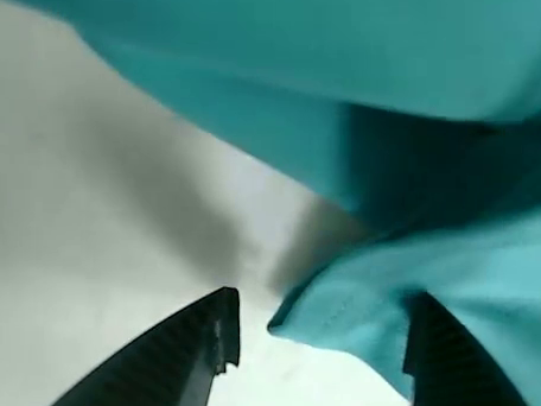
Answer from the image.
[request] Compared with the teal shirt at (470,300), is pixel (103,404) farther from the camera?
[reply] No.
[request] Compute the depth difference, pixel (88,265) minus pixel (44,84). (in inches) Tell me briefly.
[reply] Depth difference is 0.8 inches.
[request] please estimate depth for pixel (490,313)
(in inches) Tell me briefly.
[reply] 4.8 inches from the camera.
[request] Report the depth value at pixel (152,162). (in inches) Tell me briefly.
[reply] Depth: 4.3 inches.
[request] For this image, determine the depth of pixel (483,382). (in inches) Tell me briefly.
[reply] Around 3.5 inches.
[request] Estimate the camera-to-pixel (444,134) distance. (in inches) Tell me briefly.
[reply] Roughly 4.0 inches.
